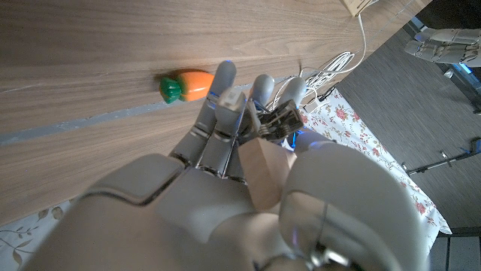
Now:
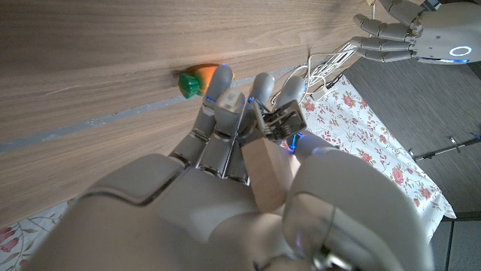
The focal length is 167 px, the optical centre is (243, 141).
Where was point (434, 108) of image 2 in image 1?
[424, 123]
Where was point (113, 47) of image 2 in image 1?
[81, 44]
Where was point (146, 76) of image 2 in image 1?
[123, 78]
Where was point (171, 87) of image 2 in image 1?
[152, 92]
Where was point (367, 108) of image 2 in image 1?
[359, 121]
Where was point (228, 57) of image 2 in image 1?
[213, 63]
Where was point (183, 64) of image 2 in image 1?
[163, 67]
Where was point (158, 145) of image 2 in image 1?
[142, 153]
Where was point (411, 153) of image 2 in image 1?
[404, 166]
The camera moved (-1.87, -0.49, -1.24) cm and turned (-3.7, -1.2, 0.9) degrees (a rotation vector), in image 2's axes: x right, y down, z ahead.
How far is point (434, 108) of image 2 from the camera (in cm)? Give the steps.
Same point in image 1: (424, 123)
Lens distortion: small
With the camera's turn undone = (424, 123) rotated by (3.7, 1.2, -0.9) degrees = (433, 108)
Shift in x = 433 − 434 = -1 px, too small to triangulate
Estimated depth ≈ 148.2 cm
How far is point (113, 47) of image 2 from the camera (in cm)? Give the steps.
Same point in image 1: (81, 44)
Lens distortion: small, but non-square pixels can throw off triangulation
Estimated depth ≈ 16.3 cm
